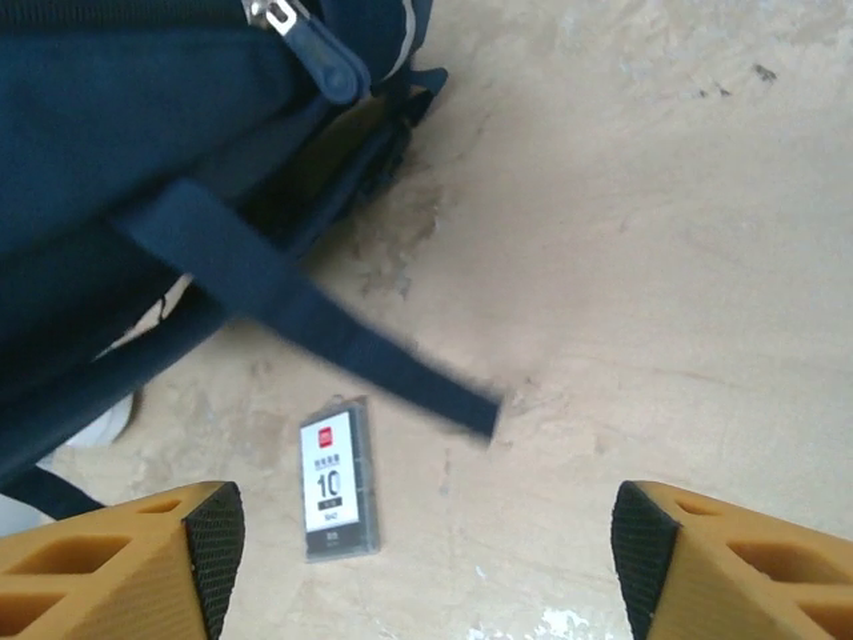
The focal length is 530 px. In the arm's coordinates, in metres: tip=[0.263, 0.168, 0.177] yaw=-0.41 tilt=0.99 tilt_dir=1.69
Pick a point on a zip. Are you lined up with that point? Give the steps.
Zip: pixel (339, 72)
Where the gripper would land if lowered straight down: (669, 504)
Error right in the image ≈ -0.059 m
Error up in the image ≈ 0.151 m
Image right, in the arm's axes = (cos(yaw), sin(yaw)) = (cos(-0.41), sin(-0.41)) = (0.917, -0.399)
Image up, in the arm's axes = (-sin(yaw), cos(yaw)) = (0.399, 0.917)
Move = error right × image right + error up × image up = -0.059 × (0.917, -0.399) + 0.151 × (0.399, 0.917) = (0.006, 0.162) m
Target = tip + move = (0.263, 0.168) + (0.006, 0.162) = (0.269, 0.330) m
Distance to move = √(0.006² + 0.162²) = 0.162 m
Lined up (within 0.02 m)? 0.162 ≥ 0.02, so no
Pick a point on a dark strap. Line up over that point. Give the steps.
Dark strap: pixel (184, 227)
Where the gripper would land if lowered straight down: (669, 504)
Error right in the image ≈ -0.073 m
Error up in the image ≈ 0.073 m
Image right, in the arm's axes = (cos(yaw), sin(yaw)) = (cos(-0.41), sin(-0.41)) = (0.917, -0.399)
Image up, in the arm's axes = (-sin(yaw), cos(yaw)) = (0.399, 0.917)
Move = error right × image right + error up × image up = -0.073 × (0.917, -0.399) + 0.073 × (0.399, 0.917) = (-0.038, 0.096) m
Target = tip + move = (0.263, 0.168) + (-0.038, 0.096) = (0.225, 0.264) m
Distance to move = √((-0.038)² + 0.096²) = 0.103 m
Lined up before the move (within 0.02 m)? 0.103 ≥ 0.02, so no
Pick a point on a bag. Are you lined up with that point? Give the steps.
Bag: pixel (167, 126)
Where the gripper would land if lowered straight down: (669, 504)
Error right in the image ≈ -0.076 m
Error up in the image ≈ 0.103 m
Image right, in the arm's axes = (cos(yaw), sin(yaw)) = (cos(-0.41), sin(-0.41)) = (0.917, -0.399)
Image up, in the arm's axes = (-sin(yaw), cos(yaw)) = (0.399, 0.917)
Move = error right × image right + error up × image up = -0.076 × (0.917, -0.399) + 0.103 × (0.399, 0.917) = (-0.029, 0.125) m
Target = tip + move = (0.263, 0.168) + (-0.029, 0.125) = (0.234, 0.293) m
Distance to move = √((-0.029)² + 0.125²) = 0.128 m
Lined up (within 0.02 m)? 0.128 ≥ 0.02, so no
